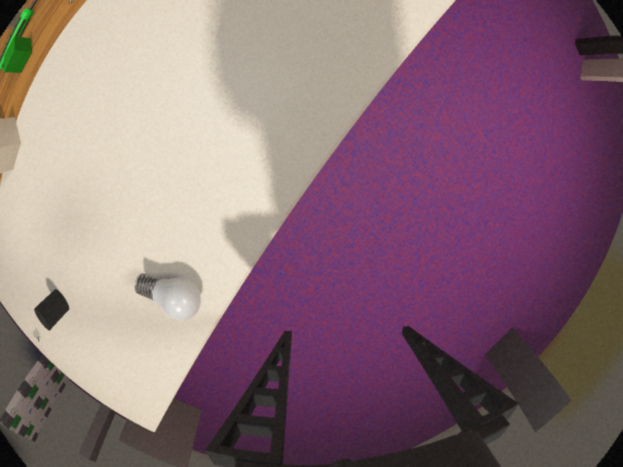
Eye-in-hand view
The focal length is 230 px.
range to the bulb seen at column 170, row 295	4.1 inches
viewer distance to the surface at column 308, row 420	59.9 inches
sensor-to-cylinder seen at column 64, row 307 distance	5.0 inches
depth difference (the surface at column 510, row 355 farther than the surface at column 399, row 110)	17.8 inches
closer to camera (the surface at column 128, row 384 vs the surface at column 62, row 202)	The surface at column 62, row 202
the surface at column 325, row 400 z distance from camera	53.9 inches
camera-to-surface at column 108, row 250 distance	4.5 inches
